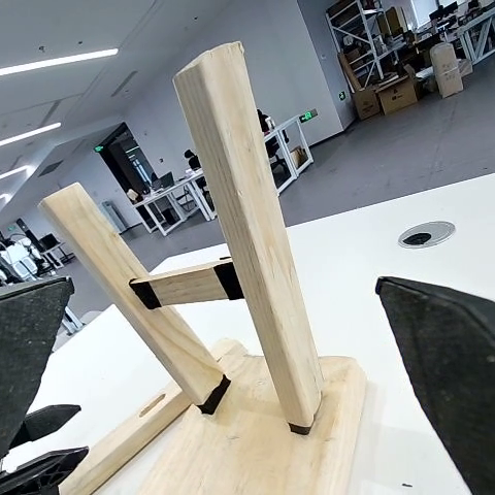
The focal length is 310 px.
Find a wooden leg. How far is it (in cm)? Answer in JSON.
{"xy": [213, 88], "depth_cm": 12.7}
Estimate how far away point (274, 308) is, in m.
0.166
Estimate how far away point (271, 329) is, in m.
0.172
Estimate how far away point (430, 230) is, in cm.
37.9
